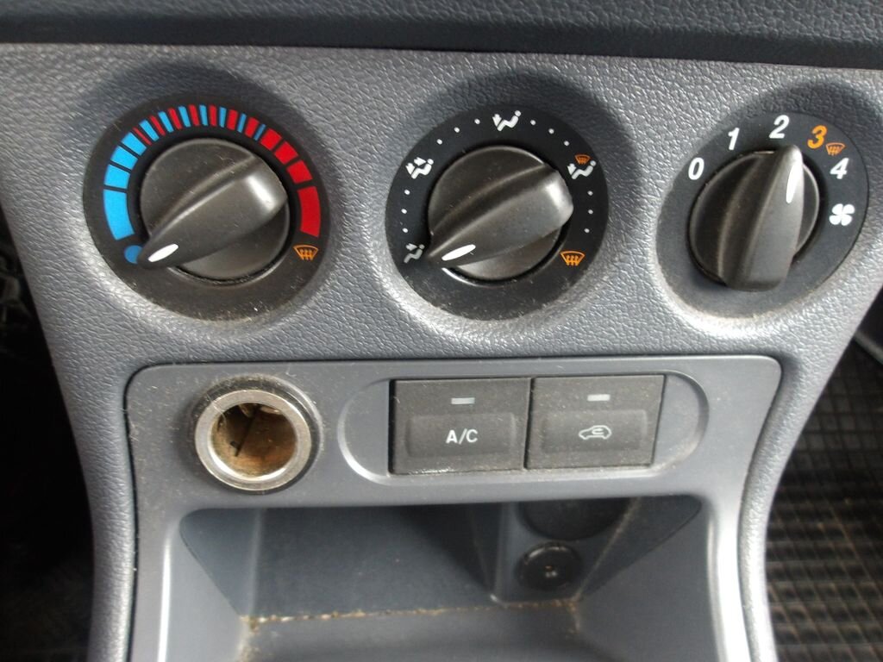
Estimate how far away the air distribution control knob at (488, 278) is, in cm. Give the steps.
Opposite edges: (386, 212), (608, 212)
True size ≈ 5.3 cm
Size in pixels = 608 - 386 = 222 px
Focal length ≈ 690 px
Distance from the camera = focal length * true size / size in pixels = 690 * 5.3 / 222 = 16.5 cm
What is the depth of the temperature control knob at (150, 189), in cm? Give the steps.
Opposite edges: (84, 209), (328, 209)
True size ≈ 5.5 cm
Size in pixels = 328 - 84 = 244 px
Distance from the camera = focal length * true size / size in pixels = 690 * 5.5 / 244 = 15.6 cm
